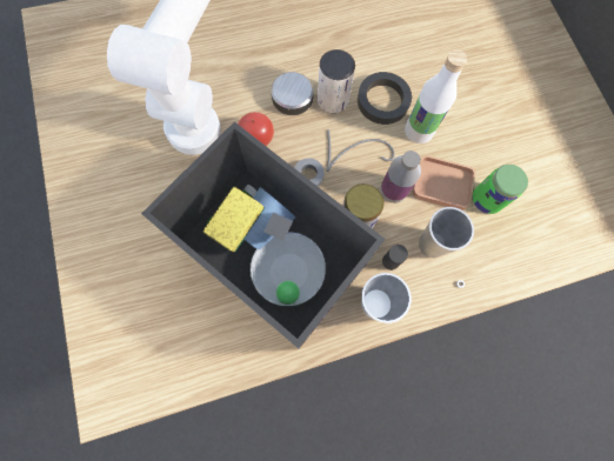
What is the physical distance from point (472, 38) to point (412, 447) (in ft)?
3.810

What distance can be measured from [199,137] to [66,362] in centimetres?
97.7

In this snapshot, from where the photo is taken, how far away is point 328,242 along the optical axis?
2.654 feet

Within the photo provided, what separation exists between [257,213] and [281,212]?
0.145ft

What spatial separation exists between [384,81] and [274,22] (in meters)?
0.278

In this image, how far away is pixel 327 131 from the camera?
870mm

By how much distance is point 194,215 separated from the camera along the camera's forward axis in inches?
30.88

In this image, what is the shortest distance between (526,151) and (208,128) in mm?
639

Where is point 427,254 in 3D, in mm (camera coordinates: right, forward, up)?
(222, 791, -44)

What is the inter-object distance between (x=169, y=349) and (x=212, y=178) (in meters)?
0.302

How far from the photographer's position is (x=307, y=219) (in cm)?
82.1

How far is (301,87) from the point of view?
86.1 centimetres

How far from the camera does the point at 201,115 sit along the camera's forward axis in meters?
0.764

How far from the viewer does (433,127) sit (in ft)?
2.649

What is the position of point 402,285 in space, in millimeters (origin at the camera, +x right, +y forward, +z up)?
(156, 702, -88)

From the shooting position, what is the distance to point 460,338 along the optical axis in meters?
1.422

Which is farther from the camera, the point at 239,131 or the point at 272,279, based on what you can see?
the point at 272,279

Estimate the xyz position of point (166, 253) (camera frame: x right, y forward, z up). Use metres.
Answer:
(-0.255, 0.803, -0.041)

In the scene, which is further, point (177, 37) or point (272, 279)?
point (272, 279)

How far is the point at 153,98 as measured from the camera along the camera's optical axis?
2.394 ft
